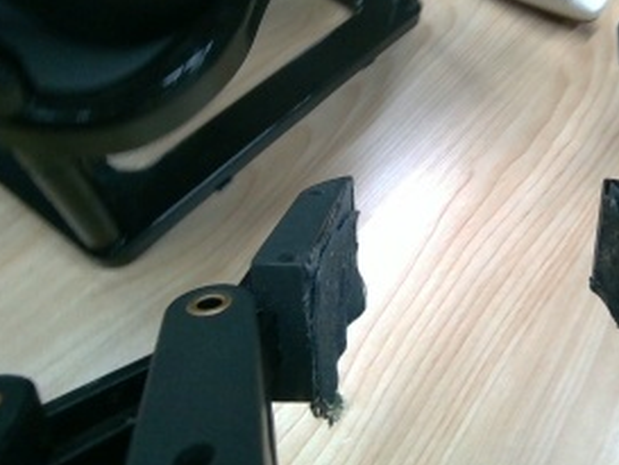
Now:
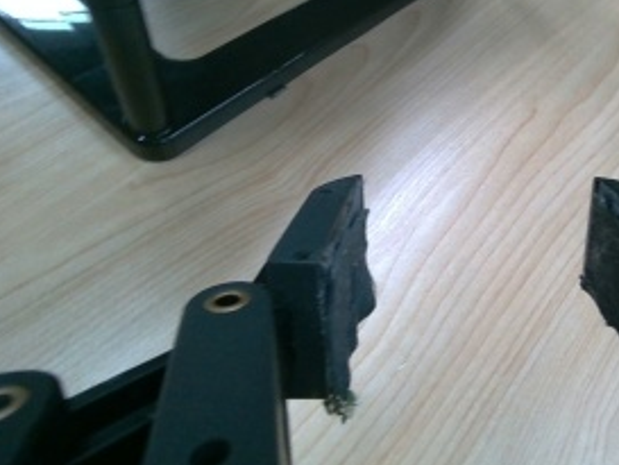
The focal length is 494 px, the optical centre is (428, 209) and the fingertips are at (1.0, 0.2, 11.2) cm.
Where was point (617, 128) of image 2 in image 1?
[553, 180]
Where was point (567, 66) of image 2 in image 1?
[504, 124]
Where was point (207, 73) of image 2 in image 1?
[156, 180]
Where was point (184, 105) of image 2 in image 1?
[136, 215]
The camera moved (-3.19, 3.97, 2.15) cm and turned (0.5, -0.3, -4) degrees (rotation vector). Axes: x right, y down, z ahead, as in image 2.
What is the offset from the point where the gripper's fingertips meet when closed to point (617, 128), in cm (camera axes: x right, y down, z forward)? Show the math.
Same point in image 1: (553, 180)
Lens distortion: small
With the camera's turn undone = (553, 180) rotated by (-0.5, 0.3, 4) degrees = (557, 193)
Shift in y = 193 - 128 = 65 px
Pixels from centre = 193 - 209 = -16 px
Depth = (focal length · move down - pixels from centre · move ahead) / shift = (494 · 3.97 - (-16) · 2.15) / 65 = (1961.18 - (-34.4)) / 65 = 1995.58 / 65 = 30.7 cm
Right of the camera = (x - centre x) · depth / focal length = (617 - 428) · 30.7 / 494 = 11.7 cm
Down from the camera = (y - centre y) · depth / focal length = (128 - 209) · 30.7 / 494 = -5.0 cm
From the fingertips = (right, down, depth) - fingertips = (11.7, -5.0, 30.7) - (1.0, 0.2, 11.2) = (10.7, -5.2, 19.5) cm
Would the fingertips close on that exact spot? no
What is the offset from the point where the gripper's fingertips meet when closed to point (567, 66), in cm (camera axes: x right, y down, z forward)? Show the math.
Same point in image 1: (504, 124)
Lens distortion: small
With the camera's turn undone = (504, 124) rotated by (-0.5, 0.3, 4) degrees = (512, 134)
Shift in y = 134 - 66 = 68 px
Pixels from centre = 134 - 209 = -75 px
Depth = (focal length · move down - pixels from centre · move ahead) / shift = (494 · 3.97 - (-75) · 2.15) / 68 = (1961.18 - (-161.25)) / 68 = 2122.43 / 68 = 31.2 cm
Right of the camera = (x - centre x) · depth / focal length = (567 - 428) · 31.2 / 494 = 8.8 cm
Down from the camera = (y - centre y) · depth / focal length = (66 - 209) · 31.2 / 494 = -9.0 cm
From the fingertips = (right, down, depth) - fingertips = (8.8, -9.0, 31.2) - (1.0, 0.2, 11.2) = (7.8, -9.2, 20.0) cm
Would the fingertips close on that exact spot? no
